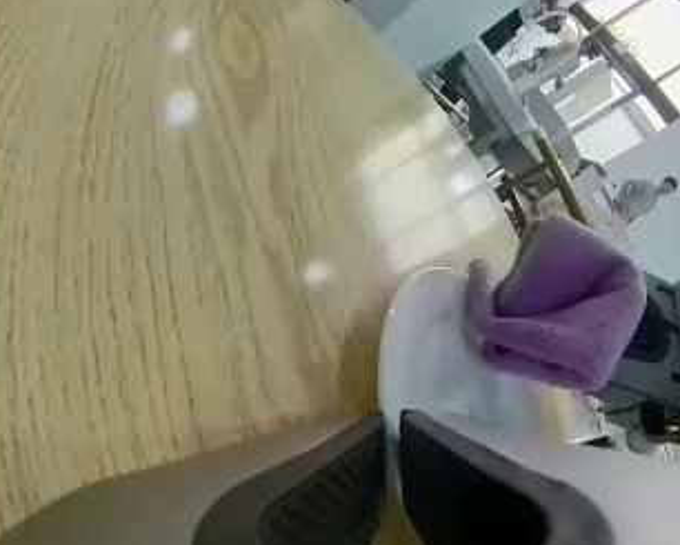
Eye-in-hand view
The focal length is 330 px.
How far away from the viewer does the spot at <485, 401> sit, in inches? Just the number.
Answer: 6.2
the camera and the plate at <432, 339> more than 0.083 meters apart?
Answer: Yep.
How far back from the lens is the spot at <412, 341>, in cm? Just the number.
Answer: 14.3
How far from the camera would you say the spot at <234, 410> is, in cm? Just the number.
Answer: 8.4
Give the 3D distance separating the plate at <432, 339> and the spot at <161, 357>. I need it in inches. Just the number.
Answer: 4.4
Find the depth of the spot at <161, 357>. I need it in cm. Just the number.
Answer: 7.7
